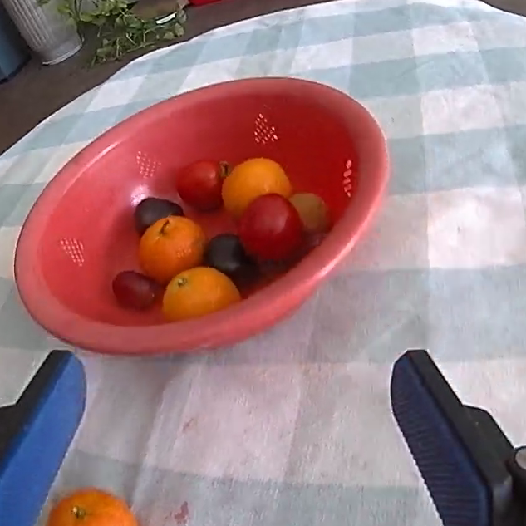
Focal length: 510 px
Facing the camera, which way do I nudge the tomato located at (268, 227) so it gets nearer the dark round fruit located at (149, 212), my left or right? -> right
After turning the image a quarter turn clockwise, would the dark round fruit located at (149, 212) sit below or above the tomato located at (268, 227)? -> above
